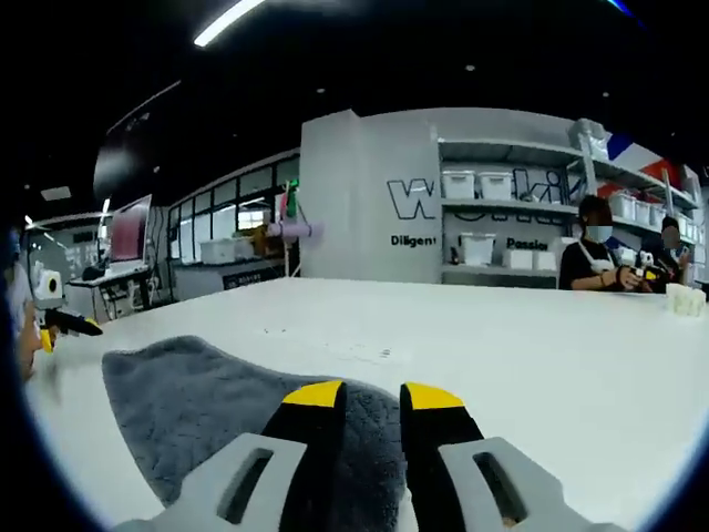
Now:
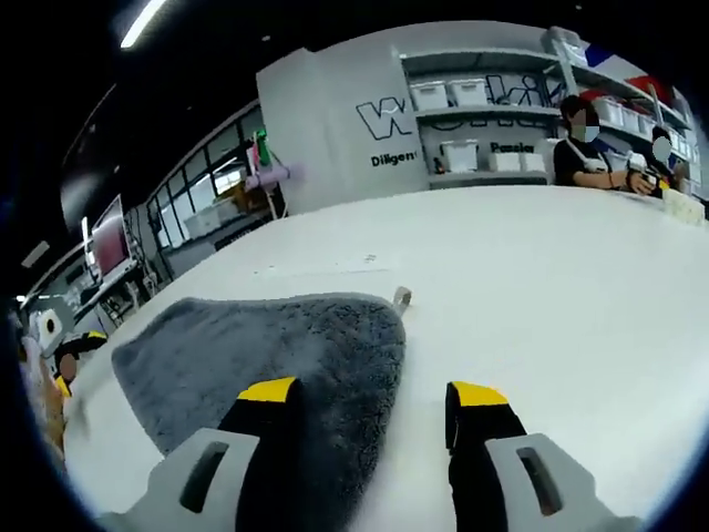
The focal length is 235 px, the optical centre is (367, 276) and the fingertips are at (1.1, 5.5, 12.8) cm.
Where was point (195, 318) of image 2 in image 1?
[202, 362]
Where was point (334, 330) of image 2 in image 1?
[355, 417]
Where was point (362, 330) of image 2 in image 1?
[381, 424]
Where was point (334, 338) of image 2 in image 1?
[354, 424]
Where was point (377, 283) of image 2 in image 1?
[389, 378]
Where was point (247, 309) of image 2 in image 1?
[262, 378]
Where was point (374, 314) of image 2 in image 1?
[390, 409]
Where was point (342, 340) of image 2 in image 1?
[362, 429]
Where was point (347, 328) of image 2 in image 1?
[367, 419]
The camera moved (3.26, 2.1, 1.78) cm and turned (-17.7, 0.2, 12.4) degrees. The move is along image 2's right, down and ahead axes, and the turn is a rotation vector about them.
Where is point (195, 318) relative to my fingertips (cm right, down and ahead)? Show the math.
In image 1: (202, 362)
Lens distortion: too large to triangulate
Depth by eye ≈ 20.9 cm
Right of the camera ≈ -19.4 cm
Down from the camera ≈ 4.8 cm
From the fingertips = (right, down, depth) - fingertips = (-19.4, 4.8, 20.9) - (1.1, 5.5, 12.8) = (-20.5, -0.7, 8.1) cm
Between the fingers? no
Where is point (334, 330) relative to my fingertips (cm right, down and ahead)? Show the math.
In image 1: (355, 417)
Lens distortion: too large to triangulate
Depth by eye ≈ 14.5 cm
Right of the camera ≈ -2.1 cm
Down from the camera ≈ 3.5 cm
From the fingertips = (right, down, depth) - fingertips = (-2.1, 3.5, 14.5) - (1.1, 5.5, 12.8) = (-3.2, -2.0, 1.7) cm
Between the fingers? no
